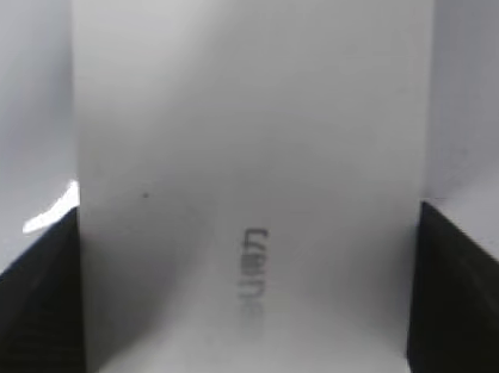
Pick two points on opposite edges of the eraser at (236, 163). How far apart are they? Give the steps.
True size: about 6.3 cm
Opposite edges: (78, 163), (425, 163)
Size in the image = 425 - 78 = 347 px
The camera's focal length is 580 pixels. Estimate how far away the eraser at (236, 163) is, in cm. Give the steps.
Distance from the camera = focal length * true size / size in the image = 580 * 6.3 / 347 = 10.5 cm
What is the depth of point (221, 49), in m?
0.102
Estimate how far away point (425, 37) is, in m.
0.103
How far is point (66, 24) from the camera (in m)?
0.131
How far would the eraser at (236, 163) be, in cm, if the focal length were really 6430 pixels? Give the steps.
Distance from the camera = focal length * true size / size in the image = 6430 * 6.3 / 347 = 116.7 cm
